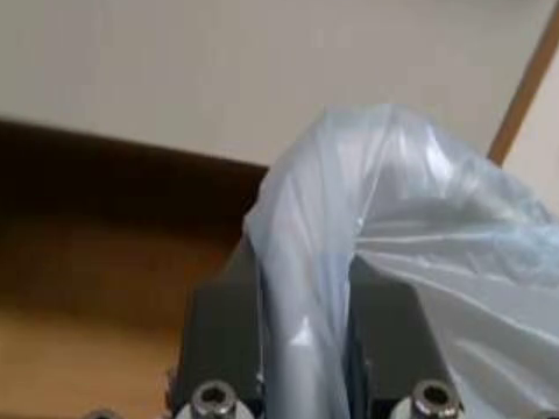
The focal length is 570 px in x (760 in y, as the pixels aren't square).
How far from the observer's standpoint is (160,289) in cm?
56.3

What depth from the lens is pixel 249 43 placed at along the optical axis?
12.27 inches

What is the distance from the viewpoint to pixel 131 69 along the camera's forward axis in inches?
12.06

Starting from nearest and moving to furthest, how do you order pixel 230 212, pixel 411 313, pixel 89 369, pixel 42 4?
pixel 411 313 → pixel 42 4 → pixel 89 369 → pixel 230 212

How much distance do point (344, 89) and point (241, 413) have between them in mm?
257

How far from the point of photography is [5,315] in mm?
483

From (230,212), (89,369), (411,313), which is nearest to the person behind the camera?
(411,313)

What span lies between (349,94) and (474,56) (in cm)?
7.2

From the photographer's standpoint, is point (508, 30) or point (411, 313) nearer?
point (411, 313)

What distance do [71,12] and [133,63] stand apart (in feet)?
0.12

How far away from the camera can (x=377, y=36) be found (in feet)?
1.06

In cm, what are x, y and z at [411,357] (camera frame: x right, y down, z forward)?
(2.4, 2.0, 10.3)

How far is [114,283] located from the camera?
0.55m

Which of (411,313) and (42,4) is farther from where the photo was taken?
(42,4)

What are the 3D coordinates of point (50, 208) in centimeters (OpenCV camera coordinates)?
(-24.0, -0.1, 58.6)

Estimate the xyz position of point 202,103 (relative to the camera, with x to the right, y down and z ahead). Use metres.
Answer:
(-0.044, -0.045, 0.323)

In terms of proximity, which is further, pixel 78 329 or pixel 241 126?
pixel 78 329

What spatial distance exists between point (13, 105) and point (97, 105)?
0.04m

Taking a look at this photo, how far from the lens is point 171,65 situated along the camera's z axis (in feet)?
1.02

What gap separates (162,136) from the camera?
12.98 inches

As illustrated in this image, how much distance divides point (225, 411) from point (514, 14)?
294 mm

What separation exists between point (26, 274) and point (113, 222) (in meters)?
0.11

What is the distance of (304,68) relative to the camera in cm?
32.5
